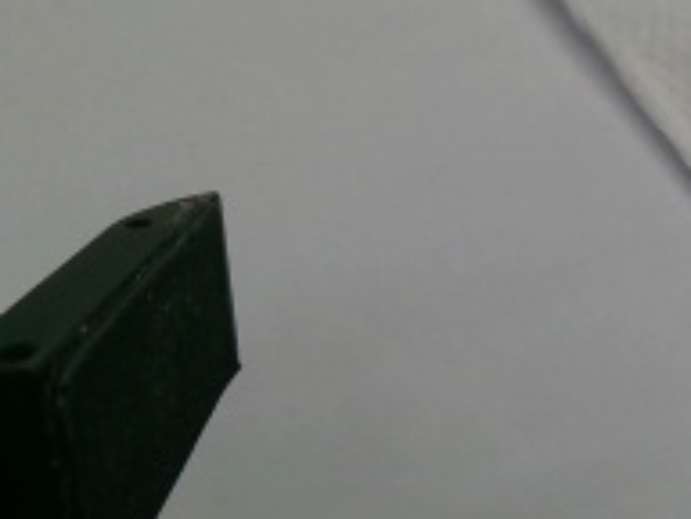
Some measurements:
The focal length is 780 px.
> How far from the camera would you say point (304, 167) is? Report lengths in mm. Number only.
247
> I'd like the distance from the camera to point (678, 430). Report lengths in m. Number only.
0.182
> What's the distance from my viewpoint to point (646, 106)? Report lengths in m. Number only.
0.261
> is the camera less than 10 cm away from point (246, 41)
no
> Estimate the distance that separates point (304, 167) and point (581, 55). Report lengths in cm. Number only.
11.9
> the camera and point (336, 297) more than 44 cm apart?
no
